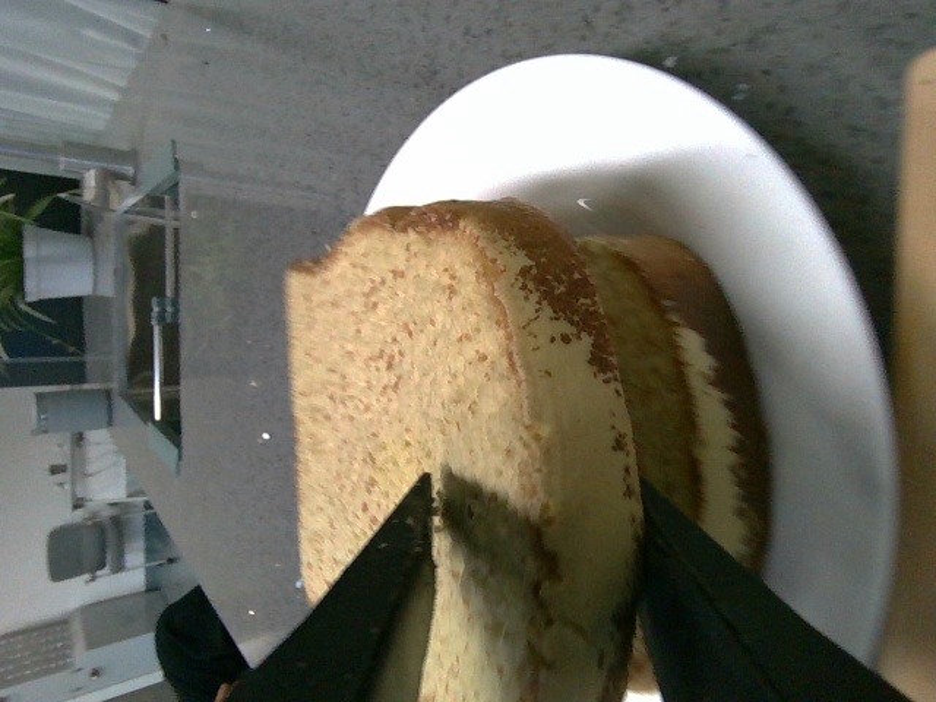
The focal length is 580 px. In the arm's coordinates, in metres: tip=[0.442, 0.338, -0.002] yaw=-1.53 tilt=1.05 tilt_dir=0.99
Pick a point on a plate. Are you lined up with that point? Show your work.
Plate: pixel (606, 142)
Spot straight below the gripper: (514, 489)
Gap right in the picture ≈ -0.012 m (measured parallel to the ground, though from here the point appears right of the landing spot)
Gap up in the picture ≈ 0.072 m
Picture right, in the arm's axes = (cos(yaw), sin(yaw)) = (cos(-1.53), sin(-1.53)) = (0.041, -0.999)
Picture up, in the arm's axes = (-sin(yaw), cos(yaw)) = (0.999, 0.041)
Move = gap right × picture right + gap up × picture up = -0.012 × (0.041, -0.999) + 0.072 × (0.999, 0.041) = (0.071, 0.015) m
New position = tip + move = (0.442, 0.338) + (0.071, 0.015) = (0.513, 0.353) m
Length of the move = √(0.071² + 0.015²) = 0.073 m
Lined up (within 0.02 m)? 0.073 ≥ 0.02, so no
